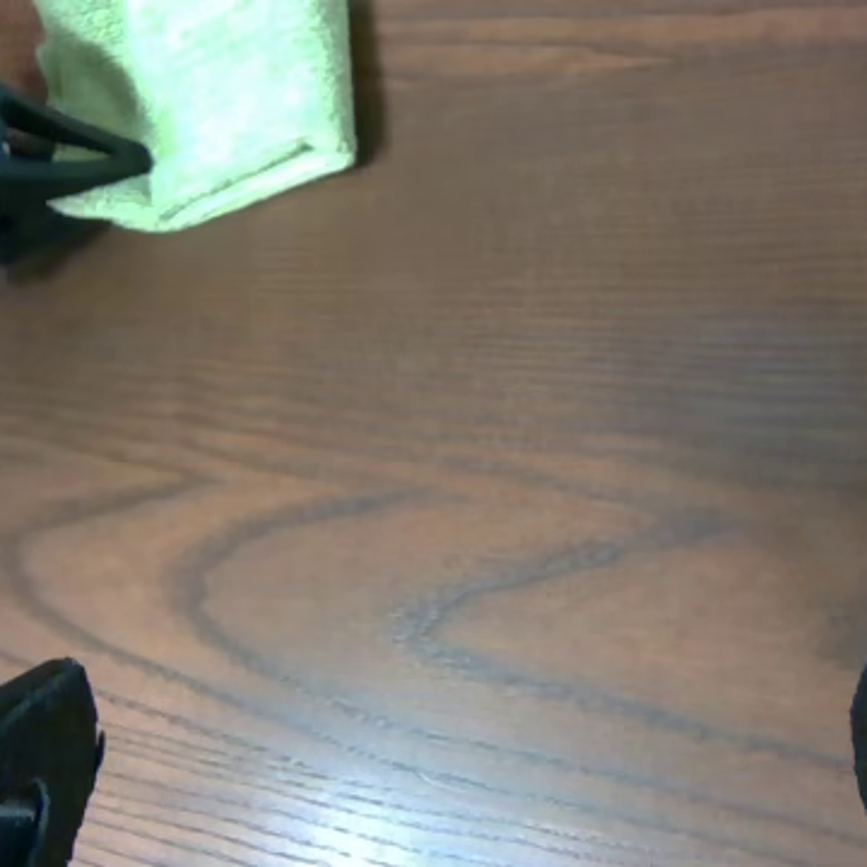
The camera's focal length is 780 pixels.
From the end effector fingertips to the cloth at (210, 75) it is thirteen inches.
